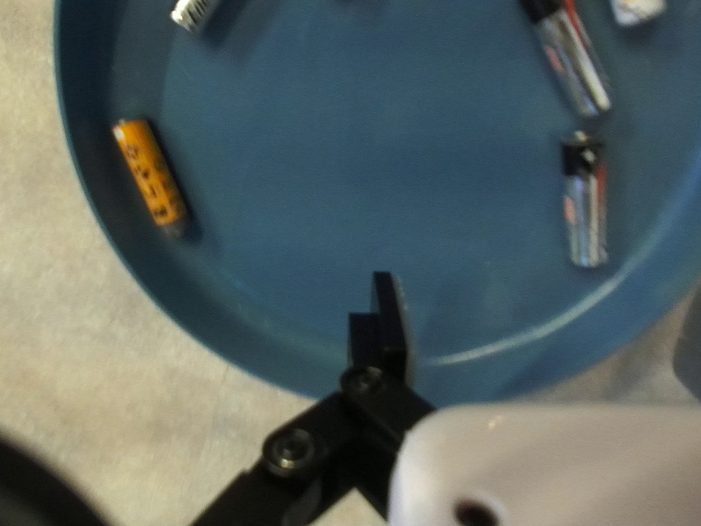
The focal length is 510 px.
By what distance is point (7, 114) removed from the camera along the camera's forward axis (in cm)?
21.0

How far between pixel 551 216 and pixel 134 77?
178mm

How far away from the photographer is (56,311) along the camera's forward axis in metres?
0.25

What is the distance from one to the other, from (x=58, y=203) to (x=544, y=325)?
0.741ft

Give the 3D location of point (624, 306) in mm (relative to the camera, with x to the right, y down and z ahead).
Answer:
(111, 17, 218)

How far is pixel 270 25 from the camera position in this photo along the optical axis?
7.52 inches

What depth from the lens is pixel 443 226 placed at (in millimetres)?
221

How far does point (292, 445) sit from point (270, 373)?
0.14 metres

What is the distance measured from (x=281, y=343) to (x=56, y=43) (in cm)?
15.2

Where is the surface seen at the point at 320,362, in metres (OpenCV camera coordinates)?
(-0.014, 0.047, 0.244)

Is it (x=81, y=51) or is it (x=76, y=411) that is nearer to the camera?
(x=81, y=51)

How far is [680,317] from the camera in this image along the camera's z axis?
0.777ft

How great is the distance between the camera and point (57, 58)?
0.18 m

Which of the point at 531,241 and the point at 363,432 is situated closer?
the point at 363,432

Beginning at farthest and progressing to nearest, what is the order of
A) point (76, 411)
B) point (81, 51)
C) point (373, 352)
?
point (76, 411) > point (81, 51) > point (373, 352)

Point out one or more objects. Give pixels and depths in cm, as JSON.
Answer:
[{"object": "orange battery", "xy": [149, 174], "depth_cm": 20.2}, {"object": "round blue tray", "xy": [356, 176], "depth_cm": 21.4}]

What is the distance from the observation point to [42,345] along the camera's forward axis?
0.844ft

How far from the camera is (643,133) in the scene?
20.2 centimetres
